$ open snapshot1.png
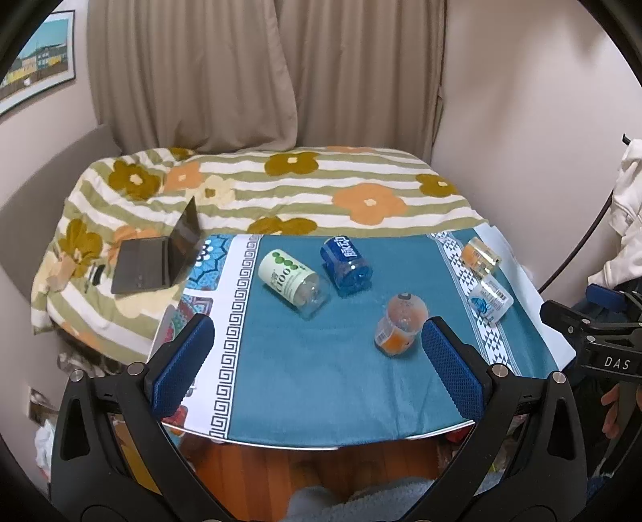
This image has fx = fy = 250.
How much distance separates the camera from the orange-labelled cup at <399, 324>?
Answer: 283 mm
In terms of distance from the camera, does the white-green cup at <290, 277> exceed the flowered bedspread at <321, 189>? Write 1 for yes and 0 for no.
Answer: 0
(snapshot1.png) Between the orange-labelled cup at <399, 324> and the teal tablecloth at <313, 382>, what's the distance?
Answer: 140 mm
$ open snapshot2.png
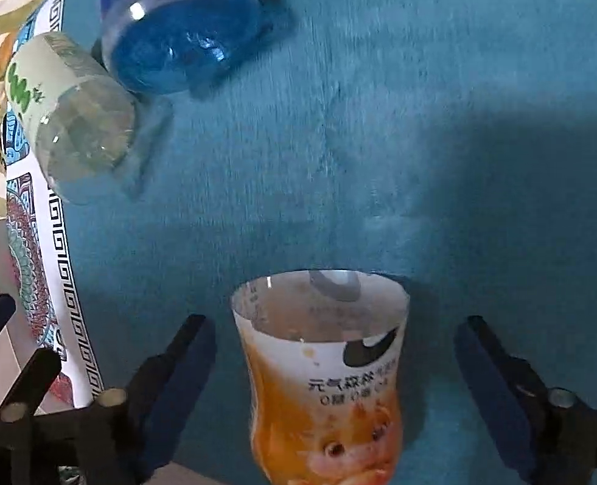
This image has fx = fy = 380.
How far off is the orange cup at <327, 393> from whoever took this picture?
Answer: 99 mm
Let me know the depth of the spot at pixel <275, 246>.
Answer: 160 mm
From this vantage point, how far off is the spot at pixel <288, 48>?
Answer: 139 mm
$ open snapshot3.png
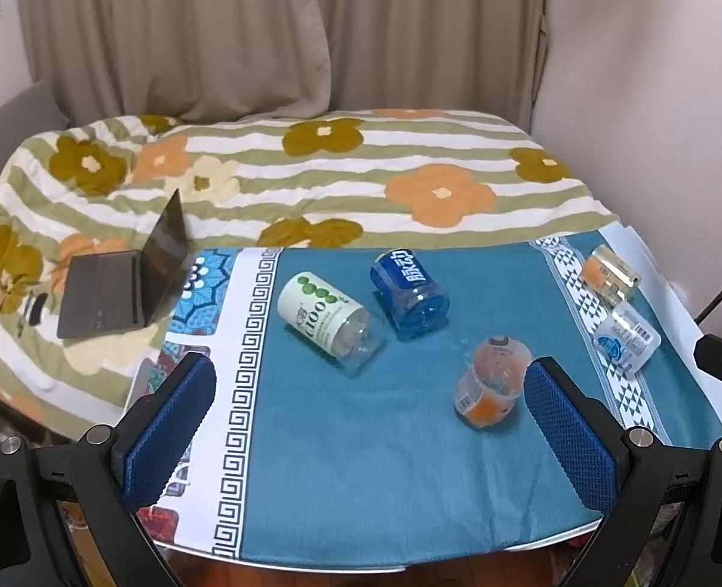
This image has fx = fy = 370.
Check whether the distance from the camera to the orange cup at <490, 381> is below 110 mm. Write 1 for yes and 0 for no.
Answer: 0
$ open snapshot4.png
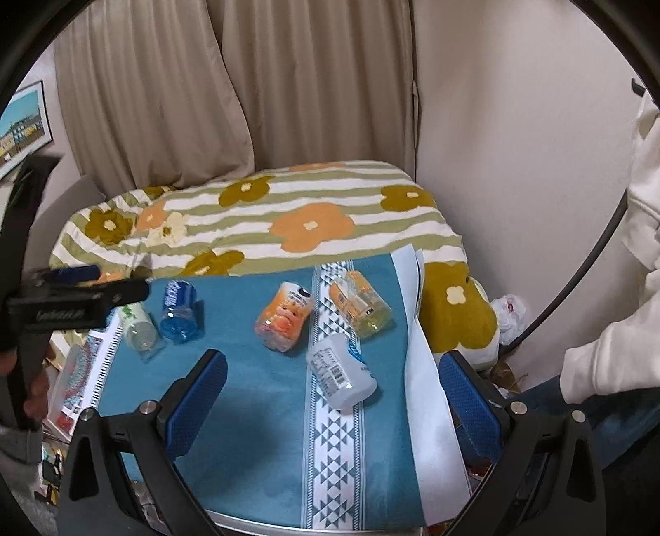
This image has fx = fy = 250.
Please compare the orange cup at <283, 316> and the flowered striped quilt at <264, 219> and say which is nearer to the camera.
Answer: The orange cup
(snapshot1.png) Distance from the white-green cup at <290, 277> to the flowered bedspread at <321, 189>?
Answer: 692 mm
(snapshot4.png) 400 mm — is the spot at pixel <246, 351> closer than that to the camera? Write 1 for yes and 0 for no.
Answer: 1
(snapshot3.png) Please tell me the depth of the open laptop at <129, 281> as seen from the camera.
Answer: 729 mm
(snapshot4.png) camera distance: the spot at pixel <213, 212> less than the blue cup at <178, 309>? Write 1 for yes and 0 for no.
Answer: 0
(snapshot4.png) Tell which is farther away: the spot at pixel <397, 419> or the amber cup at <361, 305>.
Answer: The amber cup at <361, 305>
